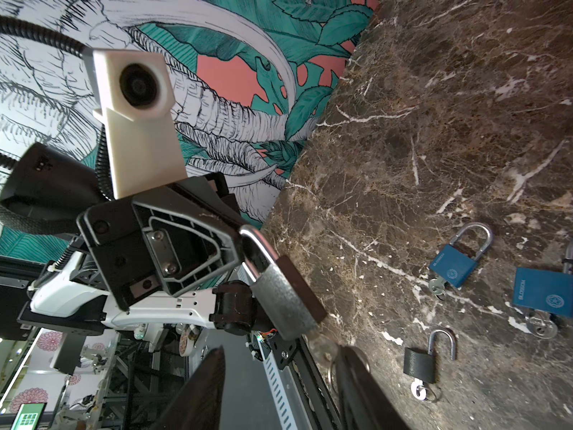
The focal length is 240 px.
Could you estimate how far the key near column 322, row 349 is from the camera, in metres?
0.411
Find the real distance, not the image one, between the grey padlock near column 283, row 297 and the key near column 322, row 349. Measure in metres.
0.373
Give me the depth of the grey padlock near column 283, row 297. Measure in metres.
0.095
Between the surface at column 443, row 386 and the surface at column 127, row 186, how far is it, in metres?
0.357
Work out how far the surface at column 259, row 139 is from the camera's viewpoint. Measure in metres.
0.680
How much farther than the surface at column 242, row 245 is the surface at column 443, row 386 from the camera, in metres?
0.155
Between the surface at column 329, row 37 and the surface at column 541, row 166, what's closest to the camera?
surface at column 541, row 166
